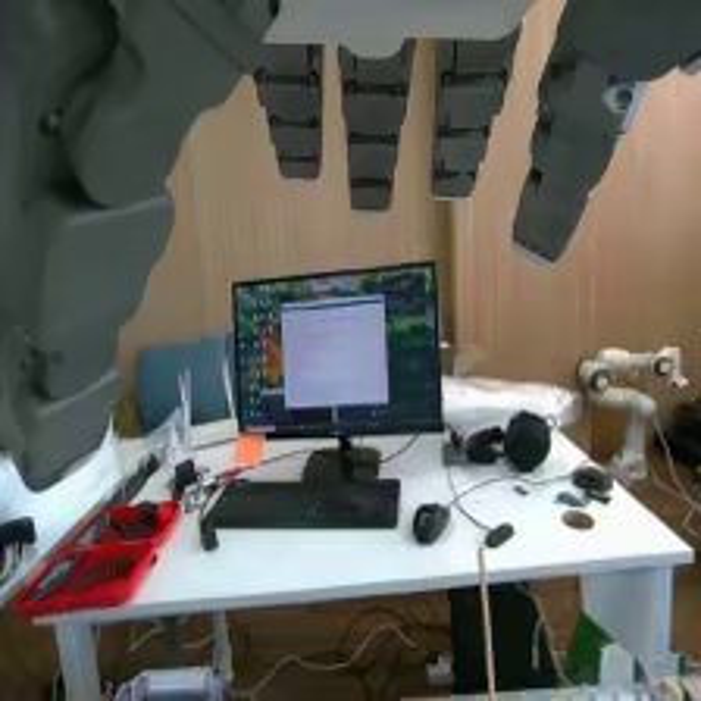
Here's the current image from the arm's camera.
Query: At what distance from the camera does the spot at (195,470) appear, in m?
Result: 1.159 meters.
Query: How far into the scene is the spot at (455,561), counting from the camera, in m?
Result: 0.787 meters.
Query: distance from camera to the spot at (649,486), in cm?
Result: 248.7 centimeters.
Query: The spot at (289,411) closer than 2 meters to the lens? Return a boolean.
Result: True
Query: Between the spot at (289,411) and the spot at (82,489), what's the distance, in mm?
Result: 620 millimeters.
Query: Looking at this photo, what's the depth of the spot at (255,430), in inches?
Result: 45.4 inches.
